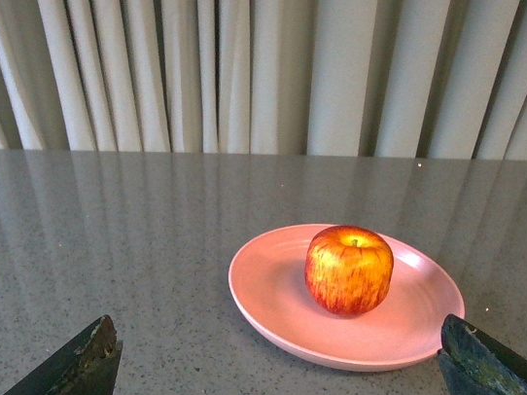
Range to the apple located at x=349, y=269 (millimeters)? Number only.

290

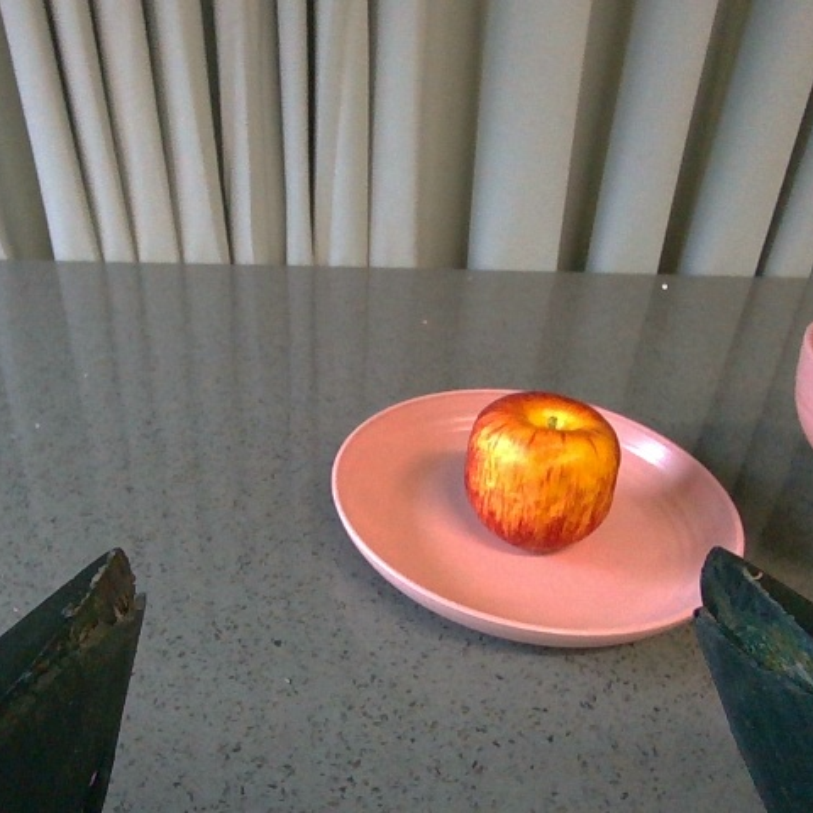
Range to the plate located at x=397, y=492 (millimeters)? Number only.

360

